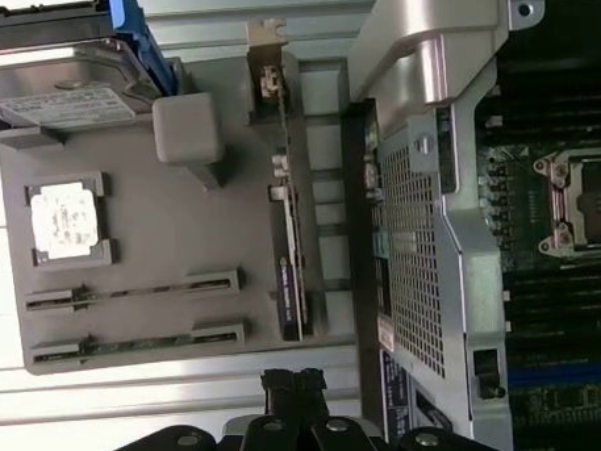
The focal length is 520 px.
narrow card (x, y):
(293, 238)
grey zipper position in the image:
not in view
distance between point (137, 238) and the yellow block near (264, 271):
no yellow block visible
